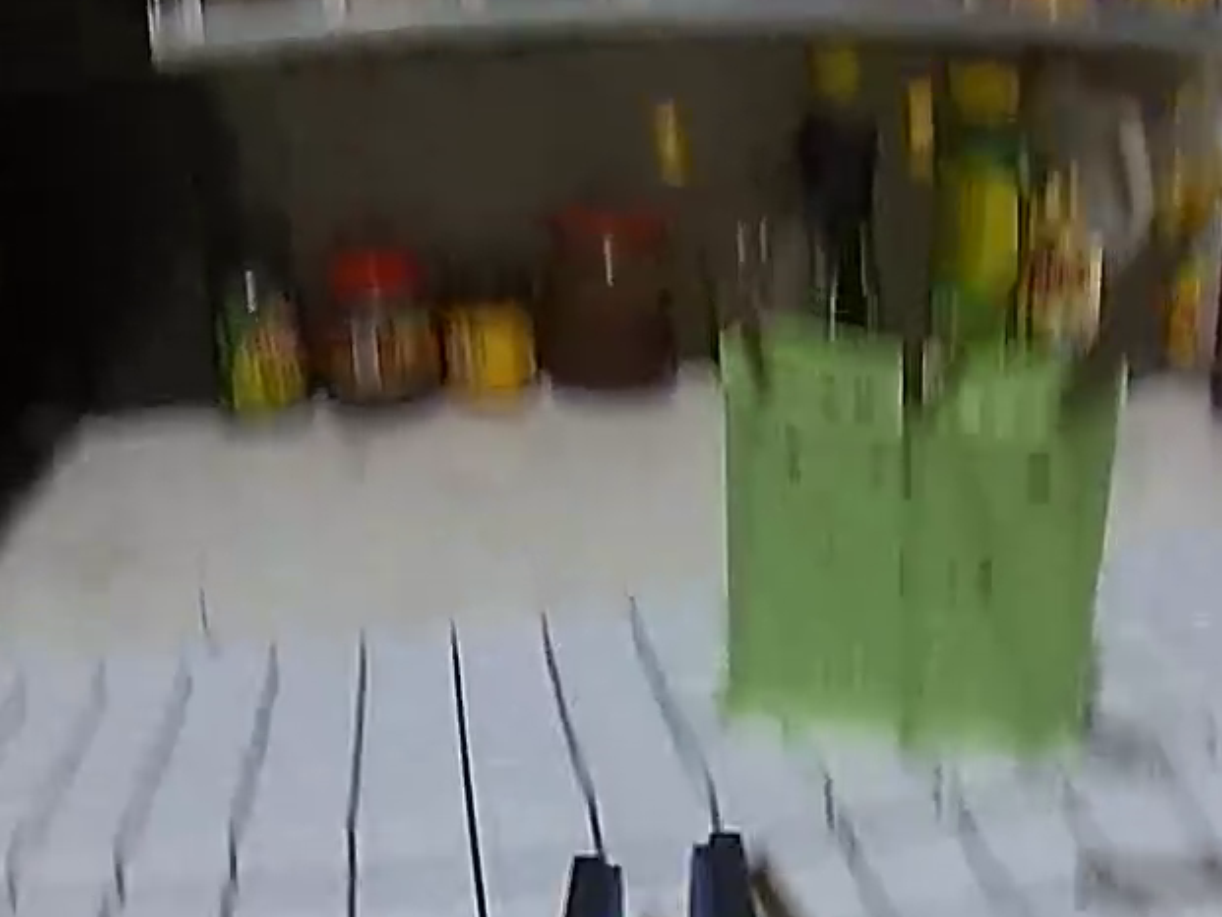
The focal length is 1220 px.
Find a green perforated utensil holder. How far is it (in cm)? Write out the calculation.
Location: (914, 565)
Endpoints: (727, 521), (1101, 557)
Apparent size = √((1101 - 727)² + (557 - 521)²) = 376 px
True size ≈ 13.4 cm
Depth = focal length · true size / apparent size = 1220 · 13.4 / 376 = 43.5 cm
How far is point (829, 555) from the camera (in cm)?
42.3
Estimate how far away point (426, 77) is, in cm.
80.4
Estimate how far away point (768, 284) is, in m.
0.855
